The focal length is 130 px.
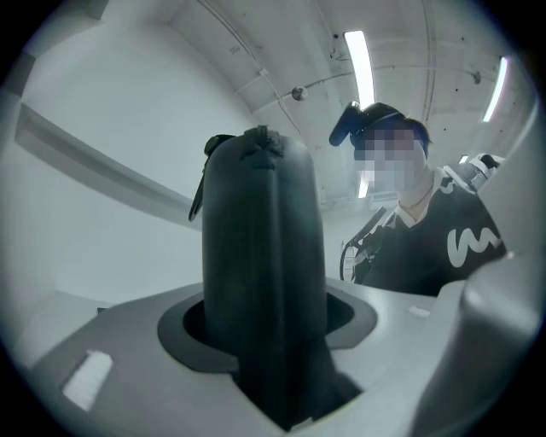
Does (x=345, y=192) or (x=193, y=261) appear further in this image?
(x=345, y=192)

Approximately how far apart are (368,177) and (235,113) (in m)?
3.446

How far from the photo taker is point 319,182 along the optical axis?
3384 mm

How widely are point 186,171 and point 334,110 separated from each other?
234.0 centimetres

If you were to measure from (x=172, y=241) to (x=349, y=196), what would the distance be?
447.2 centimetres

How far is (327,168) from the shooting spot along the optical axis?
2.899 m

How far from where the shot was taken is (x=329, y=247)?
12.600 ft

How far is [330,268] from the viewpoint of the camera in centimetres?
354.4

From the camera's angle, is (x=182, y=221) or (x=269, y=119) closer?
(x=182, y=221)

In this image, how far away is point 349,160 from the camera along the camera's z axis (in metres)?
2.573

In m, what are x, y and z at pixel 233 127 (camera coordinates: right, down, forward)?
(-0.444, -1.022, 1.278)

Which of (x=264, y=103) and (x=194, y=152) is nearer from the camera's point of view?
(x=194, y=152)

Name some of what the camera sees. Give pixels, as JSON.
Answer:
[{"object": "case", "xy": [263, 257]}]

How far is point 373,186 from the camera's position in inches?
125.98

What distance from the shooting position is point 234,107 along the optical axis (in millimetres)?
1311

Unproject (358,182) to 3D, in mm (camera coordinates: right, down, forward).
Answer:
(2413, -948, 3127)

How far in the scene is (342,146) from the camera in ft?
7.469

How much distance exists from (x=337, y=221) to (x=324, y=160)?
7.349 feet
